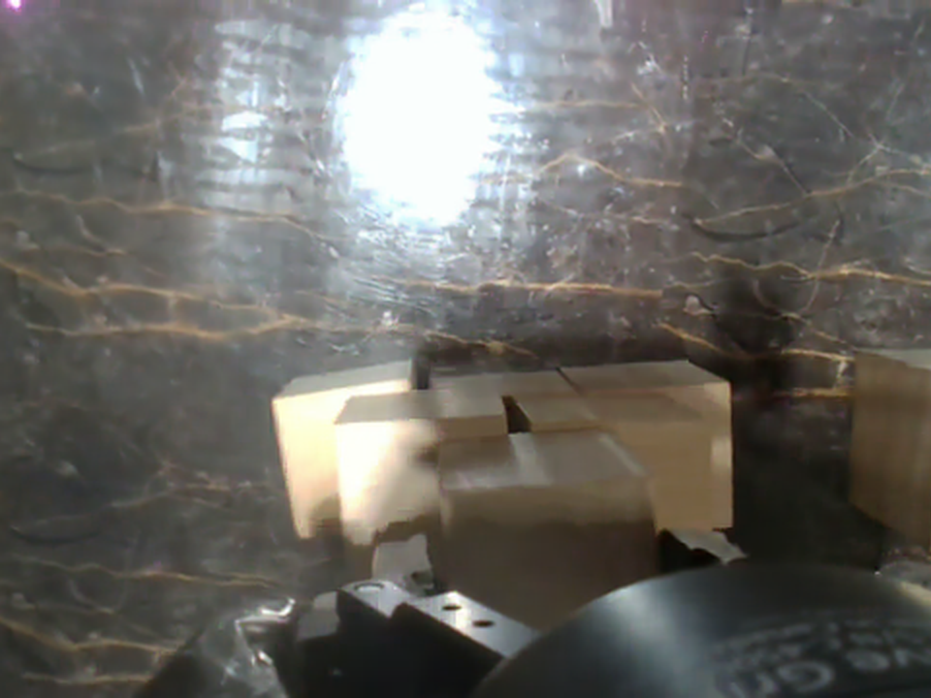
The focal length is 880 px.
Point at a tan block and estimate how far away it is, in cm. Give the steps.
Location: (547, 514)
Opposite edges: (445, 530), (652, 530)
Size in pixels = 652 - 445 = 207 px
Actual size: about 4.3 cm
Depth = focal length * actual size / size in pixels = 880 * 4.3 / 207 = 18.3 cm
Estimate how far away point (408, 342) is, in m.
0.34
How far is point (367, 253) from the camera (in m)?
0.34
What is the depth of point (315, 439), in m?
0.30
